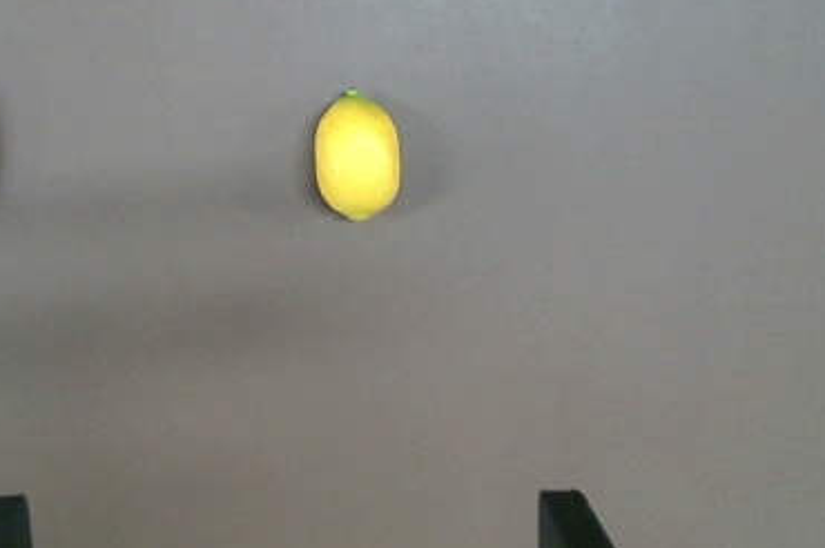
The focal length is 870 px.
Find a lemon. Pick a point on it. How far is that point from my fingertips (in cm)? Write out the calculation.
Where the fingertips would meet: pixel (287, 504), depth ≈ 16.4 cm
Lemon: pixel (355, 137), depth ≈ 58.5 cm
Forward = object depth − fingertip depth = 58.5 − 16.4 = 42.1 cm
Right of the fingertips ≈ 1.8 cm
Down from the fingertips ≈ -9.6 cm
Straight-line distance = √(forward² + right² + down²) = √(42.1² + 1.8² + (-9.6)²) = 43.2 cm
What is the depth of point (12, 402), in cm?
68.3
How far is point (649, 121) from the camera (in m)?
0.636
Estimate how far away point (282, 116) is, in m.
0.643
